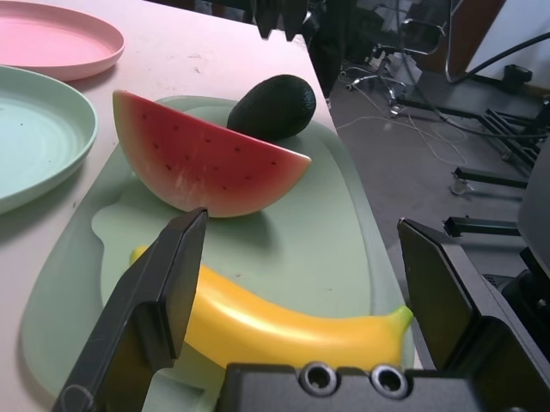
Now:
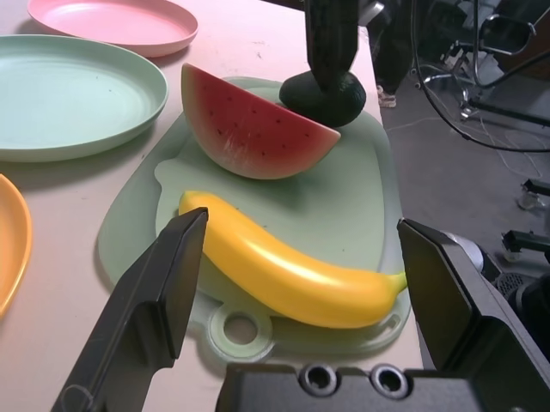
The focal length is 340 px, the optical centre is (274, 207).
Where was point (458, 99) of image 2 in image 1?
[386, 97]
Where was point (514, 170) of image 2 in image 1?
[443, 159]
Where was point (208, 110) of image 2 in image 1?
[151, 143]
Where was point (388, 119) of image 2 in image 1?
hidden
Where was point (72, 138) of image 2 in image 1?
out of view
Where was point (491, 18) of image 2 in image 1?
[406, 22]
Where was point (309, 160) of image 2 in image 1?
[278, 190]
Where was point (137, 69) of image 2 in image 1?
[55, 97]
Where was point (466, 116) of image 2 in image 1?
[395, 113]
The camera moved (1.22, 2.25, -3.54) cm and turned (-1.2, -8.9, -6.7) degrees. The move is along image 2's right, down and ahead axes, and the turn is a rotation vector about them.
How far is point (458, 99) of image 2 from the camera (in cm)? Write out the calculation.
Same point in image 1: (386, 97)
Lens distortion: small
Corrected for the turn = (386, 97) rotated by (1.2, 8.9, 6.7) degrees = (463, 99)
Disparity in x = 463 − 458 = 5 px, too small to triangulate
Estimated depth ≈ 276.8 cm
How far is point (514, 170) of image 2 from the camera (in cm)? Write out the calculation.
Same point in image 1: (443, 159)
Lens distortion: small
Corrected for the turn = (443, 159) rotated by (1.2, 8.9, 6.7) degrees = (521, 172)
Disparity in x = 521 − 514 = 7 px, too small to triangulate
Estimated depth ≈ 207.0 cm
